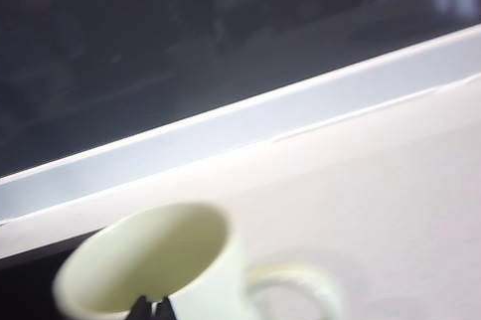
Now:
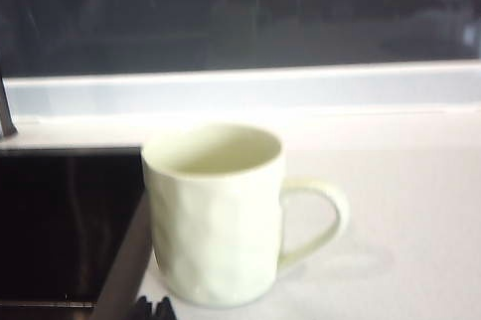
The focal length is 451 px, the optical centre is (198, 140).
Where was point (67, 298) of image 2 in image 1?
out of view
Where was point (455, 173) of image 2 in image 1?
[467, 172]
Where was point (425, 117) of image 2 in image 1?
[416, 108]
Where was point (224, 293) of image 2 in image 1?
out of view
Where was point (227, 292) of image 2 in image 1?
out of view
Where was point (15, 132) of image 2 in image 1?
out of view
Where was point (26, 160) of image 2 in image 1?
out of view
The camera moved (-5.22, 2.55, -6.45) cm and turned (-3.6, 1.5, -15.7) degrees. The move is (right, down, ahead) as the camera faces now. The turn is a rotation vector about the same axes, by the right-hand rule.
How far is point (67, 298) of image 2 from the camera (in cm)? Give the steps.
Same point in image 1: out of view, so can't triangulate
Depth by eye: about 56.8 cm
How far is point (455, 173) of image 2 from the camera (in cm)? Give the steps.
Same point in image 1: (467, 172)
Lens distortion: small
Corrected for the turn = (467, 172) rotated by (3.6, -1.5, 15.7) degrees = (435, 212)
Disparity in y = 212 - 173 = 39 px
Pixels from centre = 212 - 140 = 72 px
Depth = (focal length * move down - pixels from centre * move ahead) / disparity = (451 * 2.55 - 72 * (-6.45)) / 39 = (1150.05 - (-464.4)) / 39 = 1614.45 / 39 = 41.4 cm
